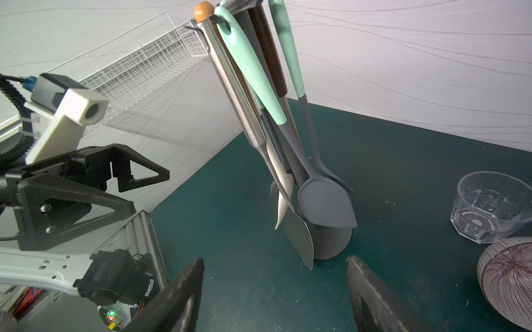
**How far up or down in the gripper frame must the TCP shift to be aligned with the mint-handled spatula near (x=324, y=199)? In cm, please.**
Down 9.8cm.

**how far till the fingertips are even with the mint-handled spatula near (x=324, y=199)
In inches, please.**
About 7.2in.

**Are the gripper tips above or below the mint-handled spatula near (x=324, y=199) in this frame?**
Below.

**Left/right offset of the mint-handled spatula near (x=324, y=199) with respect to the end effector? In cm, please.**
Right 8.1cm.

